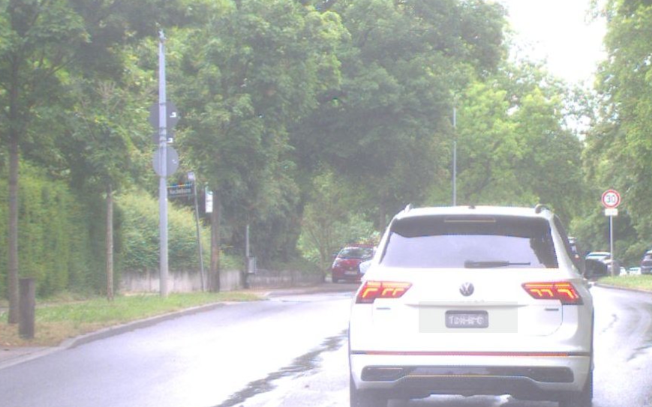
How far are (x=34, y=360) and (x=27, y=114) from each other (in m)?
7.51

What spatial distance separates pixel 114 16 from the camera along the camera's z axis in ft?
116

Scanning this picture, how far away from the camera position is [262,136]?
183ft

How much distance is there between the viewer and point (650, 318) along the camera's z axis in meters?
17.9

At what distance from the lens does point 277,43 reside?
5579 centimetres

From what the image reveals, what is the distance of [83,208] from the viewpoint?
51171mm

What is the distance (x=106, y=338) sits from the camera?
105 ft

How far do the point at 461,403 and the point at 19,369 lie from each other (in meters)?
8.79

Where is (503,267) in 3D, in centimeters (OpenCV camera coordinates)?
(125, 45, 1800)

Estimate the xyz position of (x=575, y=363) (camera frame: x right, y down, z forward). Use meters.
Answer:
(1.74, 1.11, 17.89)

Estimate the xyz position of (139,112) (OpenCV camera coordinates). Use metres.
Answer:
(-3.19, -1.55, 43.97)

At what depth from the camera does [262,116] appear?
56.7 m

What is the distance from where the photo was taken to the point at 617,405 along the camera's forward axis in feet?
59.1

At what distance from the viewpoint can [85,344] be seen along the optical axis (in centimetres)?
3034
